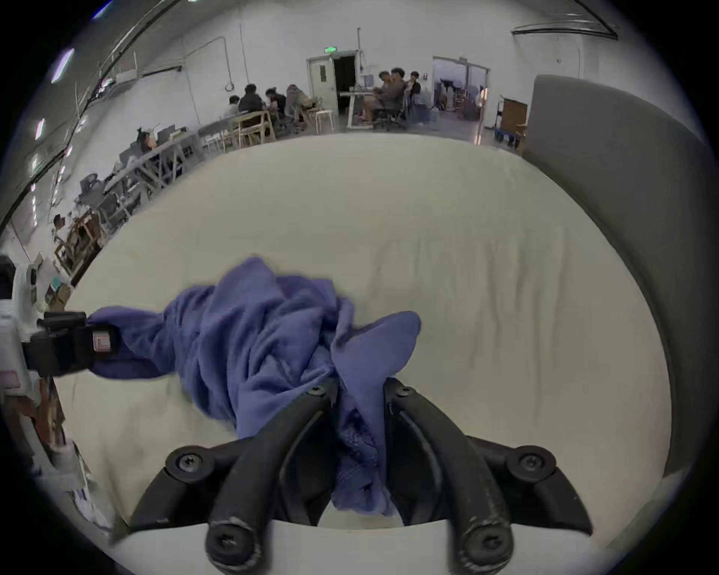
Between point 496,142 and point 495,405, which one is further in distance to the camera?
point 496,142

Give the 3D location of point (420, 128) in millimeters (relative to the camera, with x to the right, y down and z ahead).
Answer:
(1273, -3321, 3524)

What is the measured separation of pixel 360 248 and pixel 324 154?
542 millimetres

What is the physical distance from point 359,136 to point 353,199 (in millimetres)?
707

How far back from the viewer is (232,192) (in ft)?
1.657

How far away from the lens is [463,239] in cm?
31.1

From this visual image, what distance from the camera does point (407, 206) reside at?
1.241 ft

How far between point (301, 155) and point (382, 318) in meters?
0.721

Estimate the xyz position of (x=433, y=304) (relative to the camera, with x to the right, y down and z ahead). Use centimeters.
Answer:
(8.6, 1.9, 23.7)

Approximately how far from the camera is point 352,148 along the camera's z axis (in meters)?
0.682

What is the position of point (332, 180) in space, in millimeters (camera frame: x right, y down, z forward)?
(-66, -263, 478)

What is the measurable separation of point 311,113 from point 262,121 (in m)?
1.941

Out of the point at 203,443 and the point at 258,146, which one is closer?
the point at 203,443

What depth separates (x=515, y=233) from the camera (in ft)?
1.061

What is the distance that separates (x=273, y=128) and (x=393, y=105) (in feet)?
7.448

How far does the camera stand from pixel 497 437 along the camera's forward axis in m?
0.137

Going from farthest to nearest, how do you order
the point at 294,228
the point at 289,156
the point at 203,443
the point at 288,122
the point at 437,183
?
the point at 288,122
the point at 289,156
the point at 437,183
the point at 294,228
the point at 203,443

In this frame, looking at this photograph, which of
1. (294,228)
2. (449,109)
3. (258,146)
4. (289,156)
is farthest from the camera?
(449,109)

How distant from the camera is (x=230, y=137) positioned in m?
3.409

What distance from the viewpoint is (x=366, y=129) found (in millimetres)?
3276

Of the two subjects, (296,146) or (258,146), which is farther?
(258,146)

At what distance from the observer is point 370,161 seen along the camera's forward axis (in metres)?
0.568

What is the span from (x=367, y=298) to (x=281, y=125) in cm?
477.4
